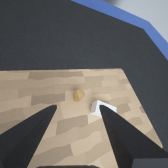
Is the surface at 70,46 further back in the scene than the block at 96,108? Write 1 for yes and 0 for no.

1

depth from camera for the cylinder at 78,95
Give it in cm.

21.9

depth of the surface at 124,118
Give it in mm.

281

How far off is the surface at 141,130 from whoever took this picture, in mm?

278

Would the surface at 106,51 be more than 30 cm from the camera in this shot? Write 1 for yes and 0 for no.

1

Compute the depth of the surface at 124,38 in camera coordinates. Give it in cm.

60.0

